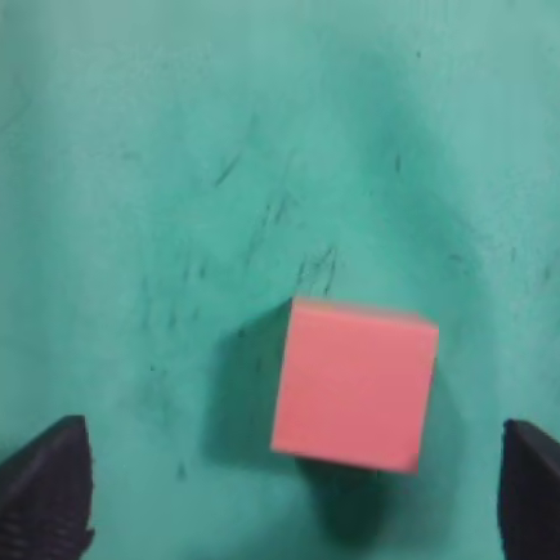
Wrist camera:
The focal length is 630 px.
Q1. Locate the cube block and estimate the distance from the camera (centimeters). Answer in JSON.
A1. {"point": [355, 385], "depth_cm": 13.2}

